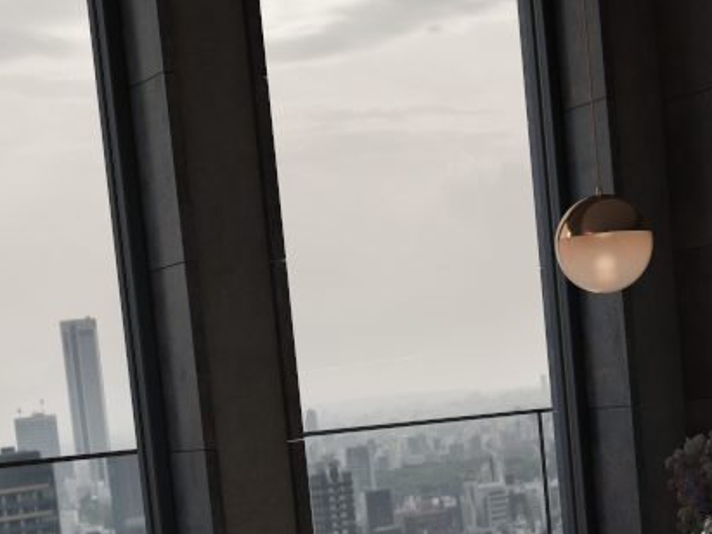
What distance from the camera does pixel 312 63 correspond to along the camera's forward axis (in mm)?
5751

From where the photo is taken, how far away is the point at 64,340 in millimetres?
5063

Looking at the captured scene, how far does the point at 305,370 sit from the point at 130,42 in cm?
125

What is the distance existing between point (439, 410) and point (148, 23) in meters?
1.78

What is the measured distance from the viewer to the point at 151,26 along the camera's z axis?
16.8ft

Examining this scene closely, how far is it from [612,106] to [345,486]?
185cm

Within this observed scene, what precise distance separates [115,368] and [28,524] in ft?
1.96

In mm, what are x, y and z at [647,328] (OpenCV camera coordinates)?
(1169, 242, 6162)

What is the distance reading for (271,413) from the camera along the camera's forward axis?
5.15 meters

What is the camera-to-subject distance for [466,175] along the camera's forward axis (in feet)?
20.0

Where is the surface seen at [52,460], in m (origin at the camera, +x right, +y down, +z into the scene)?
(-0.98, 0.62, 4.98)

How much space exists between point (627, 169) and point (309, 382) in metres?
1.62

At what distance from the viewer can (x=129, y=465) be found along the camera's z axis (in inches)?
202

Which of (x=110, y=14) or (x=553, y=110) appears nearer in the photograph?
(x=110, y=14)

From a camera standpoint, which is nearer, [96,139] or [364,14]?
[96,139]

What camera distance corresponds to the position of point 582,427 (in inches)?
245

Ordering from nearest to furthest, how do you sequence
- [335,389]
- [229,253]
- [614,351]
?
[229,253], [335,389], [614,351]

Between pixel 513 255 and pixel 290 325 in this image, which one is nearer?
pixel 290 325

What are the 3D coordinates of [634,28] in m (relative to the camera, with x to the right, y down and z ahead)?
(1.11, -0.93, 6.31)

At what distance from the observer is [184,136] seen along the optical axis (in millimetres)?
5107

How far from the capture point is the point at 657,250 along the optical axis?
20.5 feet

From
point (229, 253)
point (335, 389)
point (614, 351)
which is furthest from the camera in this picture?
point (614, 351)

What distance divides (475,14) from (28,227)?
208 centimetres
